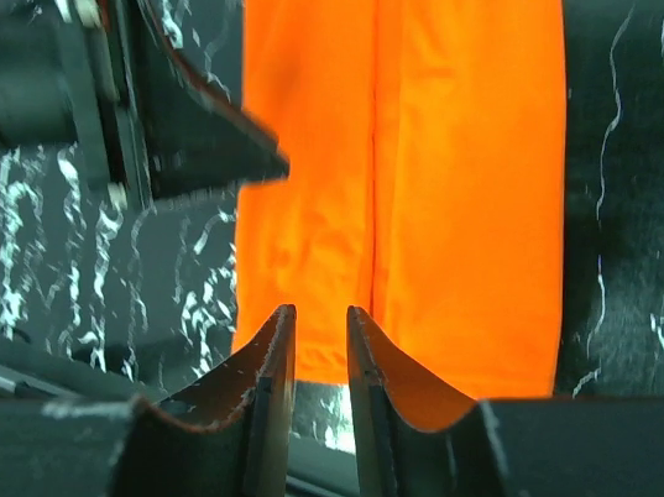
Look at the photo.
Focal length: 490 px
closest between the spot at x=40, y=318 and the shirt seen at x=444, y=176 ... the shirt seen at x=444, y=176
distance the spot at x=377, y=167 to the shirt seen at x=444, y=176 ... 4.5 cm
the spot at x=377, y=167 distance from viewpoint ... 31.8 cm
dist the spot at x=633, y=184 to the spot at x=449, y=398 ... 23.6 cm
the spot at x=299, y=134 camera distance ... 34.0 cm
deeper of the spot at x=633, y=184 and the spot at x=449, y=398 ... the spot at x=633, y=184
